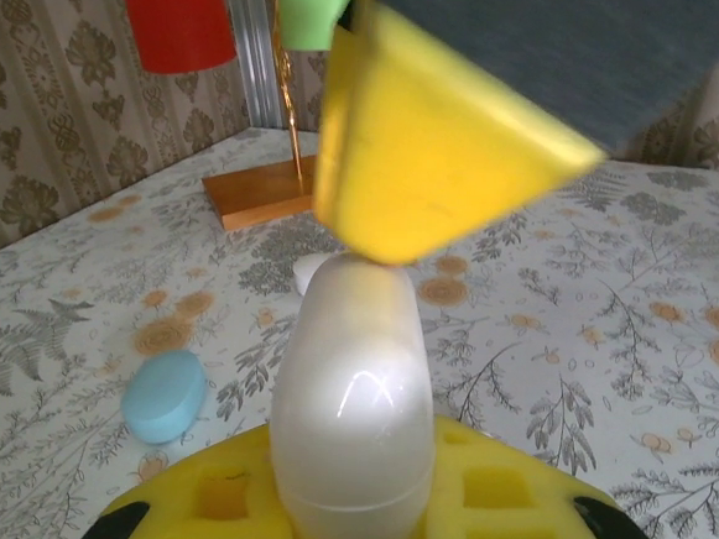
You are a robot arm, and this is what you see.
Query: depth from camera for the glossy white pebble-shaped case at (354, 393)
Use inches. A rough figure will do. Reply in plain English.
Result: The glossy white pebble-shaped case at (354, 393) has a depth from the camera of 2 inches.
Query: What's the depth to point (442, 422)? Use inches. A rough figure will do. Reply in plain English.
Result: In this image, the depth of point (442, 422) is roughly 3 inches.
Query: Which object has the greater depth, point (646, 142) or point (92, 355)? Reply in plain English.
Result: Given point (646, 142) and point (92, 355), the farther one from the lens is point (646, 142).
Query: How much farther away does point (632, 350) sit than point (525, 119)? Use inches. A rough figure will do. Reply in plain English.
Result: The difference in camera distance, point (632, 350) minus point (525, 119), is 10 inches.
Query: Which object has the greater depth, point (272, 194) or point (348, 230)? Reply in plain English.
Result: Checking point (272, 194) against point (348, 230), the farther from the camera turns out to be point (272, 194).
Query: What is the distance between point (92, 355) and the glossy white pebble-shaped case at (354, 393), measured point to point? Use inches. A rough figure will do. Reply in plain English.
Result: The 3D distance between point (92, 355) and the glossy white pebble-shaped case at (354, 393) comes to 14 inches.
